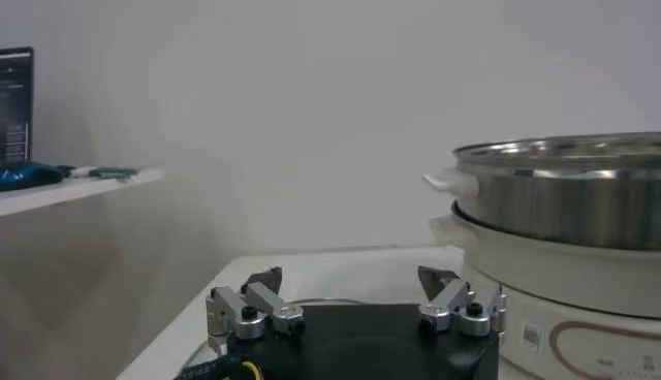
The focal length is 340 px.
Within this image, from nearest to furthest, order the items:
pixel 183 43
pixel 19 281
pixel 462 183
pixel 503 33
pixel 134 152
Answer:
pixel 462 183
pixel 503 33
pixel 183 43
pixel 134 152
pixel 19 281

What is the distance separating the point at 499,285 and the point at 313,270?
0.375 m

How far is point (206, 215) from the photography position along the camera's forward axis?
2.484 ft

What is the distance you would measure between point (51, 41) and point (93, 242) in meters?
0.443

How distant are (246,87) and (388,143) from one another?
312 mm

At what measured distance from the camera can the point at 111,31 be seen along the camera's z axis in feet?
2.297

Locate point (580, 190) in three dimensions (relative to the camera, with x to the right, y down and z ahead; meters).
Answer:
(0.193, -0.004, 0.260)

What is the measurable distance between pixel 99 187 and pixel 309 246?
1.344 ft

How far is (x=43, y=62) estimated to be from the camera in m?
0.725

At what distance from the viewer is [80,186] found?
1.464 feet

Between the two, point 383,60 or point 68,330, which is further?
point 68,330

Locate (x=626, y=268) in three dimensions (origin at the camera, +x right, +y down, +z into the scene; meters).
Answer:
(0.223, 0.055, 0.254)

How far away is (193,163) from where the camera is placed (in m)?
0.737

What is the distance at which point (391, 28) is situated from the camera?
649 millimetres

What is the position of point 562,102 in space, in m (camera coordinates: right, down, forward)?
(0.442, -0.177, 0.644)

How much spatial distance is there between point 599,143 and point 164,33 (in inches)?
30.97

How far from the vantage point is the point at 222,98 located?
0.705 meters

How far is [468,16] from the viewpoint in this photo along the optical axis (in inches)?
24.89

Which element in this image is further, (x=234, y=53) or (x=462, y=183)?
(x=234, y=53)

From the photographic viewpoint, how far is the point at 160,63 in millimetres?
703

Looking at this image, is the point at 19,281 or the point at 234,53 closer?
the point at 234,53

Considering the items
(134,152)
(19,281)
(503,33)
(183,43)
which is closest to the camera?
(503,33)

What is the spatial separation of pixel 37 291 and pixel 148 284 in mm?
291
